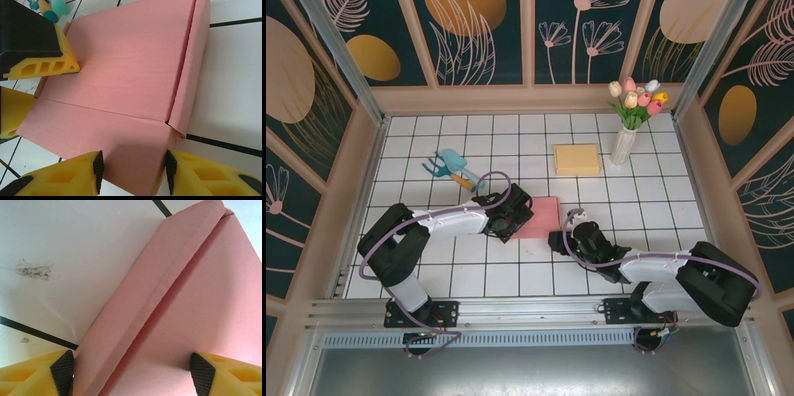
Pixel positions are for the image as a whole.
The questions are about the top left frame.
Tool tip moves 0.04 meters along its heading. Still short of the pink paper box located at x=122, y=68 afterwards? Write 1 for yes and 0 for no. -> 1
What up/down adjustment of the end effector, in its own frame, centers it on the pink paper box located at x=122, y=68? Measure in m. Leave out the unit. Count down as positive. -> -0.039
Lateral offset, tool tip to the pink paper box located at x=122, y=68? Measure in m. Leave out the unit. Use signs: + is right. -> -0.008
